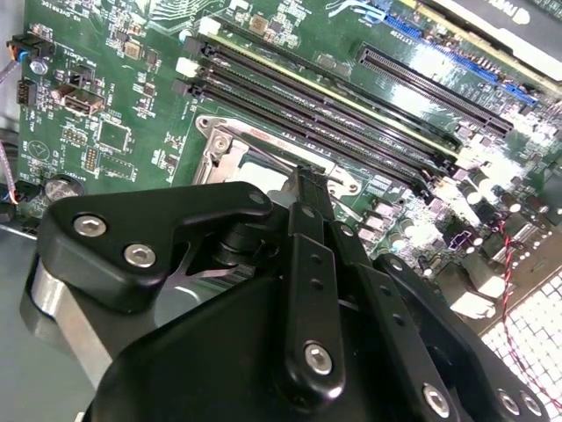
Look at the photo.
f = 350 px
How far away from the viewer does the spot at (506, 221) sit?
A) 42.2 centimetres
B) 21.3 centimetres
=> B
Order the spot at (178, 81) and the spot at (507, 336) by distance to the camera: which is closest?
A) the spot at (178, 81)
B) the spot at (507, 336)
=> A
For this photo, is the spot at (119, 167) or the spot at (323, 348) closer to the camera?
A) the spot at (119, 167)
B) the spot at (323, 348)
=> B
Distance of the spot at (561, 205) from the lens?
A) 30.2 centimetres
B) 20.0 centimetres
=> B
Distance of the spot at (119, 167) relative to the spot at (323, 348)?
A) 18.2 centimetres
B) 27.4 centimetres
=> A
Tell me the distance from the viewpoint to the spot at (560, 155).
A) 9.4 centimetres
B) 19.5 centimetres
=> B
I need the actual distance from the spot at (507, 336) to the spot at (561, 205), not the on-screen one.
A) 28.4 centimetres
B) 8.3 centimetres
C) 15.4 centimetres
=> B
